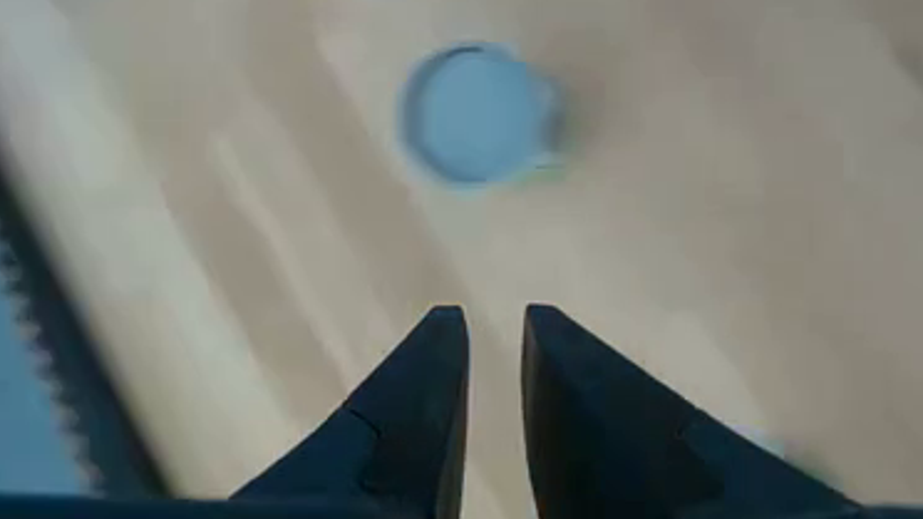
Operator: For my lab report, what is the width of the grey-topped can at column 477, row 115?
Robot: 65 mm
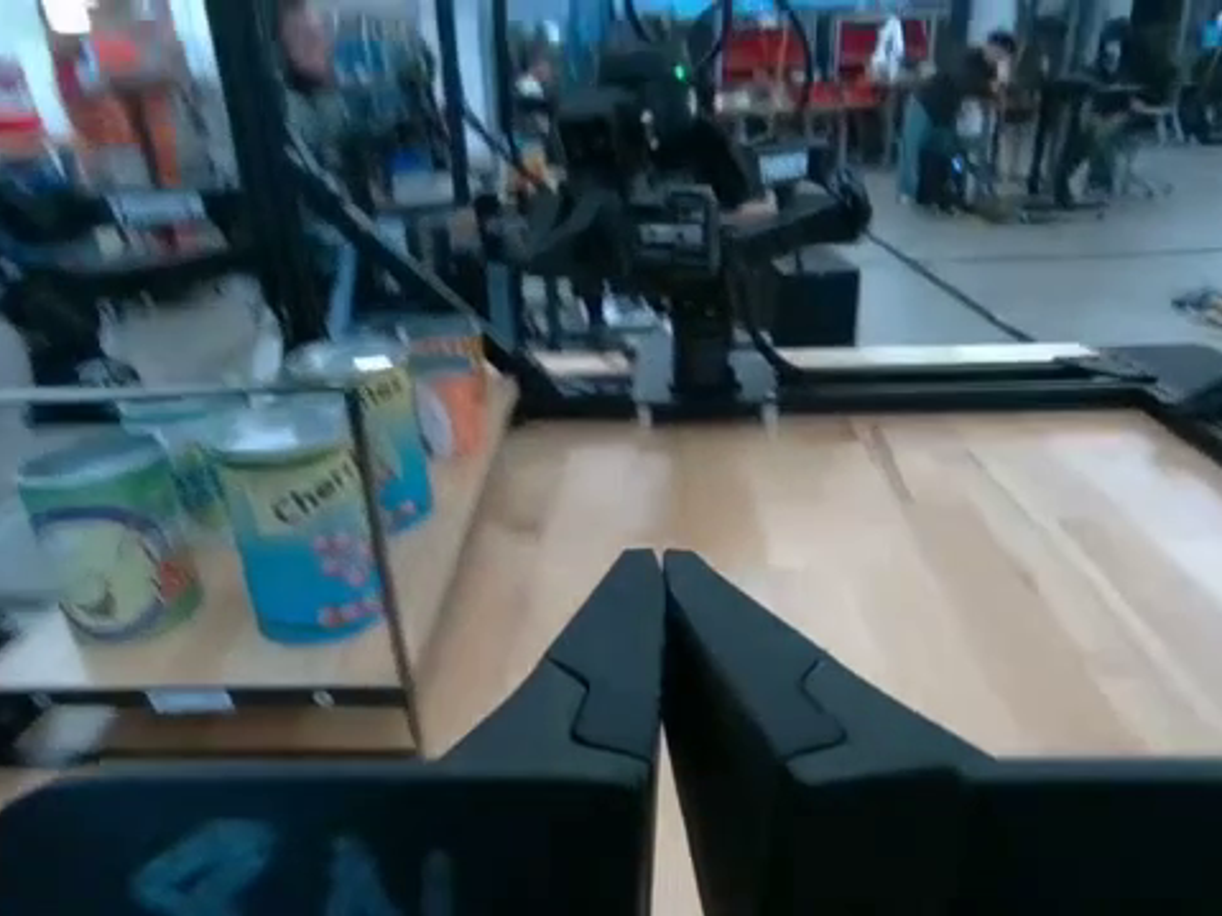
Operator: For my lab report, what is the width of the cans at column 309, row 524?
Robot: 57 mm
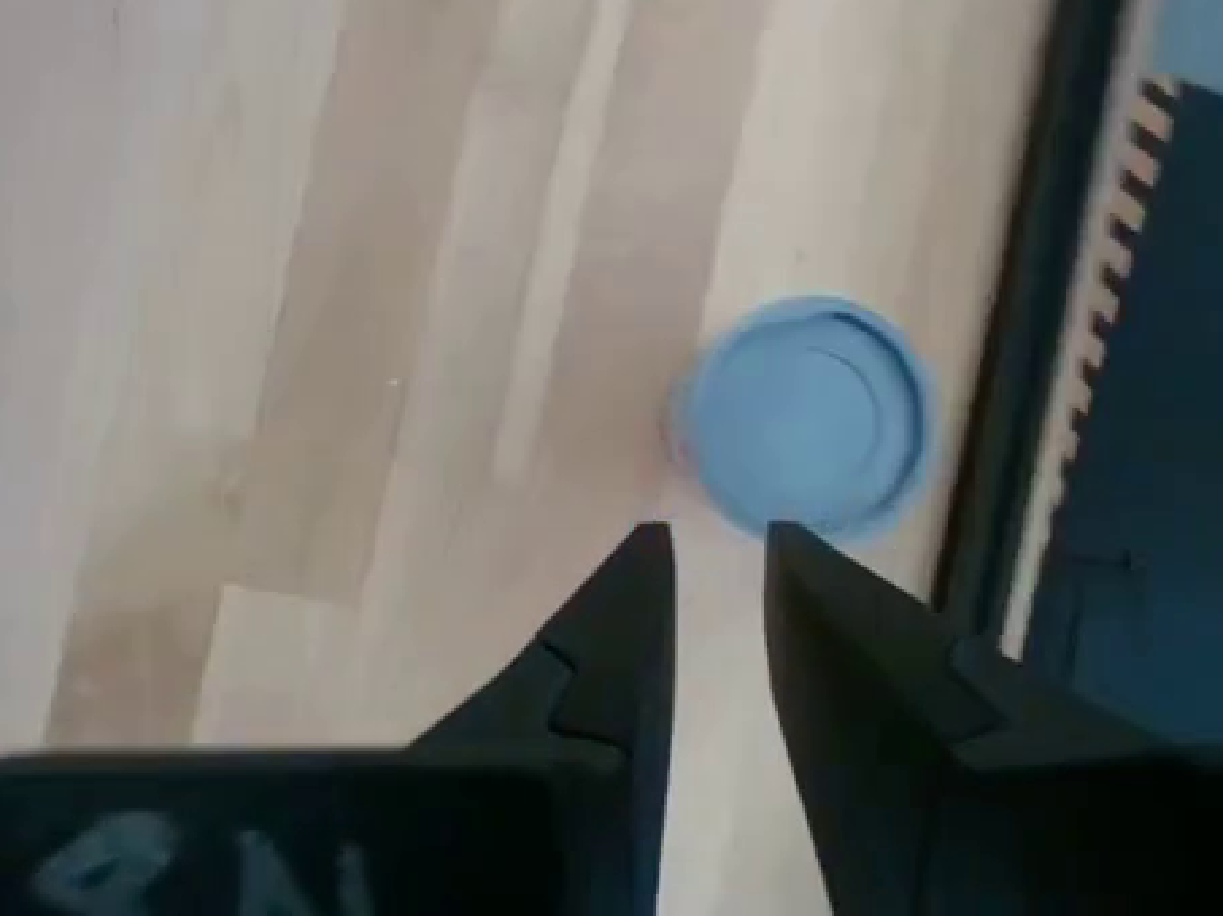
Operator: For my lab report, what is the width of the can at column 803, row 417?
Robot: 62 mm
